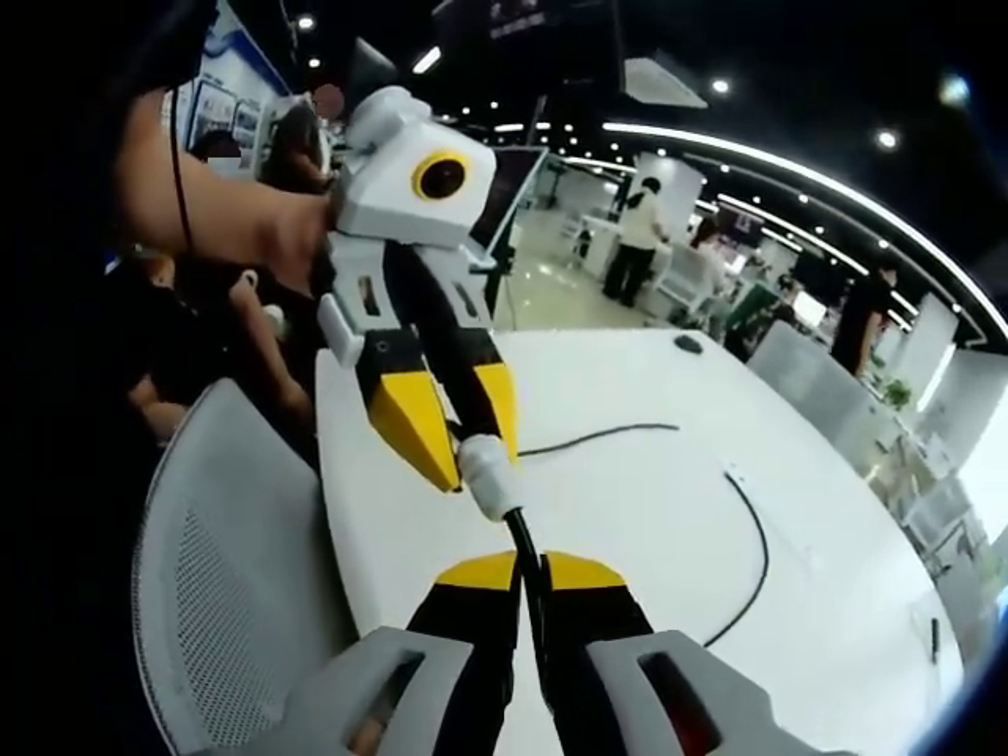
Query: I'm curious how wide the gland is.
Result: around 0.020 meters
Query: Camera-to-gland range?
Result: around 0.121 meters
